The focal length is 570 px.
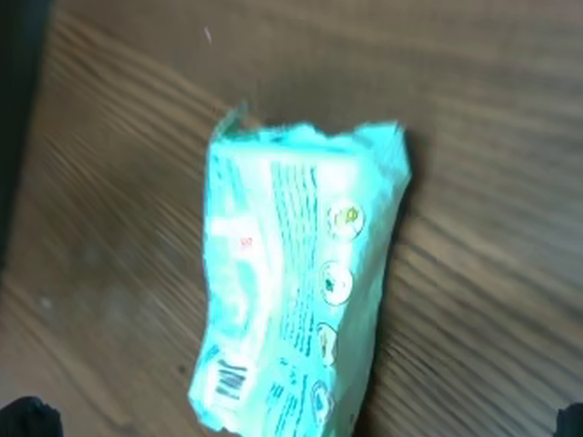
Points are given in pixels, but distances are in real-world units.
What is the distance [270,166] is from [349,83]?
4.6cm

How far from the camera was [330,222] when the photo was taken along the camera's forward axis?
16.6 cm

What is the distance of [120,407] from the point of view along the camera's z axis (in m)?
0.288

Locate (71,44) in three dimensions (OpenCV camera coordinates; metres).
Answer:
(-0.122, -0.096, 0.323)

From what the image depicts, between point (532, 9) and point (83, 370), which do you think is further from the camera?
point (83, 370)

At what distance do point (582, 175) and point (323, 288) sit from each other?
0.079 metres

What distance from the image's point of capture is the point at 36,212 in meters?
0.346

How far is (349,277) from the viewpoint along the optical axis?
0.164 m

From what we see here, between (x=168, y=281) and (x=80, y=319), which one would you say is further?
(x=80, y=319)

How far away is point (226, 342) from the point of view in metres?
0.213

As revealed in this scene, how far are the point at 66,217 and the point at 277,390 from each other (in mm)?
188

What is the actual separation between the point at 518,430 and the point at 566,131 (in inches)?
3.38

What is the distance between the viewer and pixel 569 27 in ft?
0.502

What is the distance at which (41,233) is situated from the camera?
342 mm

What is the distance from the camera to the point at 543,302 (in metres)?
0.157

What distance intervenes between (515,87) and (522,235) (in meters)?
0.043

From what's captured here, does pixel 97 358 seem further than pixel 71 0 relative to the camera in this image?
No

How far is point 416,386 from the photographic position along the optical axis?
181mm

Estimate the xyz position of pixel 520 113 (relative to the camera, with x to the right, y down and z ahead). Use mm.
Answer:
(66, -30, 162)

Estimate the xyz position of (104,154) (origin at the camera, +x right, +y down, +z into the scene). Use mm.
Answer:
(-95, -33, 299)

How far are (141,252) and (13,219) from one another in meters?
0.137

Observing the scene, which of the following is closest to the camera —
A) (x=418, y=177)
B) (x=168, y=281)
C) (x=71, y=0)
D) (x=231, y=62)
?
(x=418, y=177)

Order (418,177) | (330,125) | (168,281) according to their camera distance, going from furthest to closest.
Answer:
(168,281) → (330,125) → (418,177)
